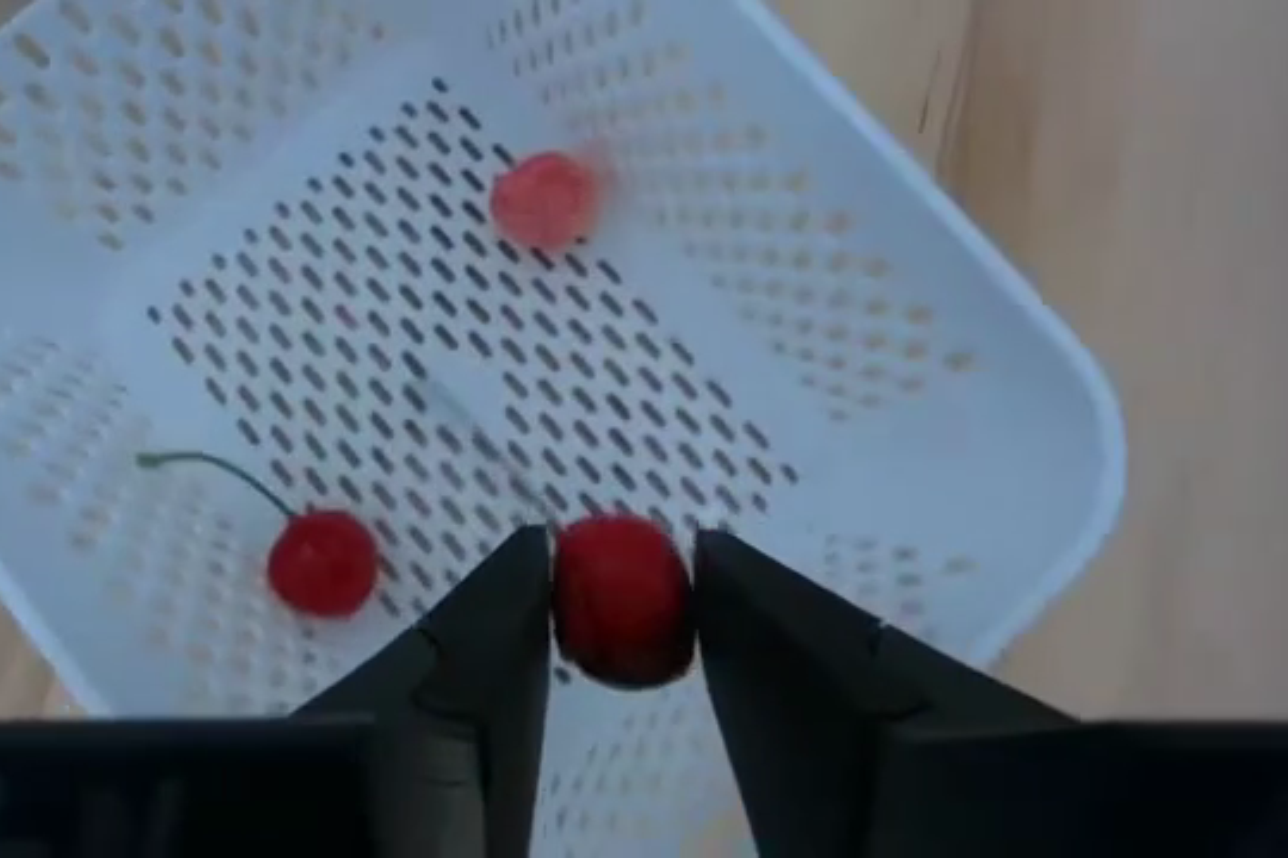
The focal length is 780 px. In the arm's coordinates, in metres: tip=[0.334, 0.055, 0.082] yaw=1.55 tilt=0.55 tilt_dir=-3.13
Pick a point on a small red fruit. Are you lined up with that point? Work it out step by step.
Small red fruit: pixel (618, 599)
Spot straight below the gripper: (622, 572)
Error right in the image ≈ -0.002 m
Error up in the image ≈ -0.004 m
Image right, in the arm's axes = (cos(yaw), sin(yaw)) = (cos(1.55), sin(1.55)) = (0.021, 1.000)
Image up, in the arm's axes = (-sin(yaw), cos(yaw)) = (-1.000, 0.021)
Move = error right × image right + error up × image up = -0.002 × (0.021, 1.000) + (-0.004) × (-1.000, 0.021) = (0.004, -0.002) m
New position = tip + move = (0.334, 0.055) + (0.004, -0.002) = (0.338, 0.053) m
Length of the move = √(0.004² + (-0.002)²) = 0.004 m
Lined up (within 0.02 m)? 0.004 < 0.02, so yes
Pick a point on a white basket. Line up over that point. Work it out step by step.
White basket: pixel (976, 358)
Spot straight below the gripper: (622, 572)
Error right in the image ≈ 0.059 m
Error up in the image ≈ 0.034 m
Image right, in the arm's axes = (cos(yaw), sin(yaw)) = (cos(1.55), sin(1.55)) = (0.021, 1.000)
Image up, in the arm's axes = (-sin(yaw), cos(yaw)) = (-1.000, 0.021)
Move = error right × image right + error up × image up = 0.059 × (0.021, 1.000) + 0.034 × (-1.000, 0.021) = (-0.033, 0.060) m
New position = tip + move = (0.334, 0.055) + (-0.033, 0.060) = (0.301, 0.115) m
Length of the move = √((-0.033)² + 0.060²) = 0.068 m
Lined up before moving (within 0.02 m)? 0.068 ≥ 0.02, so no
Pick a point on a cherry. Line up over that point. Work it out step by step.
Cherry: pixel (325, 566)
Spot straight below the gripper: (622, 572)
Error right in the image ≈ -0.064 m
Error up in the image ≈ 0.003 m
Image right, in the arm's axes = (cos(yaw), sin(yaw)) = (cos(1.55), sin(1.55)) = (0.021, 1.000)
Image up, in the arm's axes = (-sin(yaw), cos(yaw)) = (-1.000, 0.021)
Move = error right × image right + error up × image up = -0.064 × (0.021, 1.000) + 0.003 × (-1.000, 0.021) = (-0.004, -0.064) m
New position = tip + move = (0.334, 0.055) + (-0.004, -0.064) = (0.330, -0.009) m
Length of the move = √((-0.004)² + (-0.064)²) = 0.064 m
Lined up before moving (within 0.02 m)? 0.064 ≥ 0.02, so no
